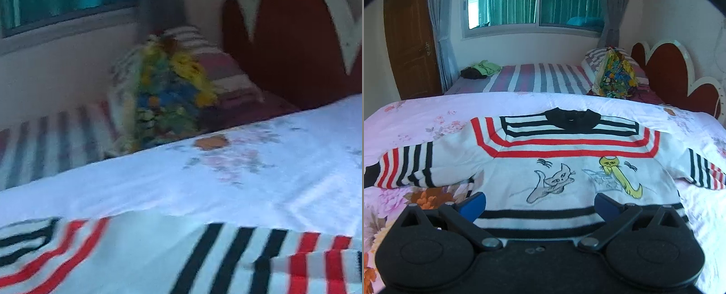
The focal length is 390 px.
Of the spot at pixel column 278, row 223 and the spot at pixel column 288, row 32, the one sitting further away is the spot at pixel column 288, row 32.
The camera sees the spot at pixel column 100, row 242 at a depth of 0.43 m.
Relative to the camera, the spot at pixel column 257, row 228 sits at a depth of 0.41 m.
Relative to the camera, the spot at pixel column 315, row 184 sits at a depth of 0.48 m.
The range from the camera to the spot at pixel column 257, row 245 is 0.38 m.
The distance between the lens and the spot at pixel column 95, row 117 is 1.74 m.
